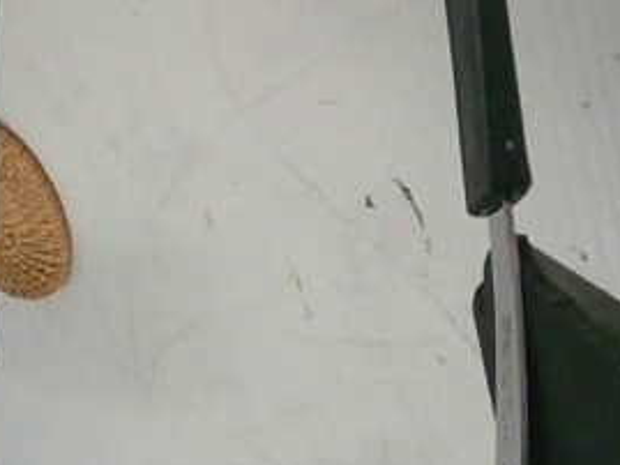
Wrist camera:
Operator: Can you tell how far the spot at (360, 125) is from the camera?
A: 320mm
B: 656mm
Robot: A
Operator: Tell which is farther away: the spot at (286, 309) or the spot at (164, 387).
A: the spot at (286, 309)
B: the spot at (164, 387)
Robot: B
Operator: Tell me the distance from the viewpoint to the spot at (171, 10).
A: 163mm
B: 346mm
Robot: B
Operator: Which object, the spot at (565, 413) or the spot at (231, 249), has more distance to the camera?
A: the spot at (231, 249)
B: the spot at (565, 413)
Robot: A
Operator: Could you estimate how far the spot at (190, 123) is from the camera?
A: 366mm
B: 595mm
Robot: A
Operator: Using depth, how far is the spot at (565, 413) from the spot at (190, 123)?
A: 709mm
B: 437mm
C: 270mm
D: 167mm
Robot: C
